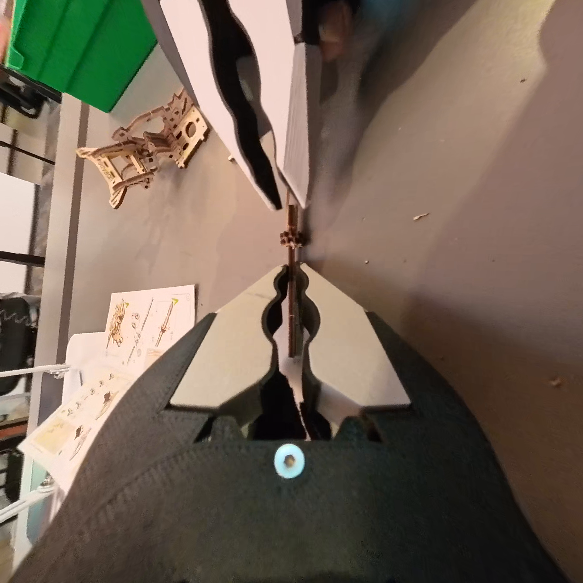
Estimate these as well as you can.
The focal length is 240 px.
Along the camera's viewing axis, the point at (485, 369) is 0.099 meters out.
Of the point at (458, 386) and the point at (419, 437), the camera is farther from the point at (458, 386).
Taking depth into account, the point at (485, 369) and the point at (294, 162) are 0.123 meters apart.
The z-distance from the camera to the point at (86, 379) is 0.311 meters.
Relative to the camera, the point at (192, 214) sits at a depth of 0.226 meters.
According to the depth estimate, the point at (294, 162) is 0.118 meters from the camera.
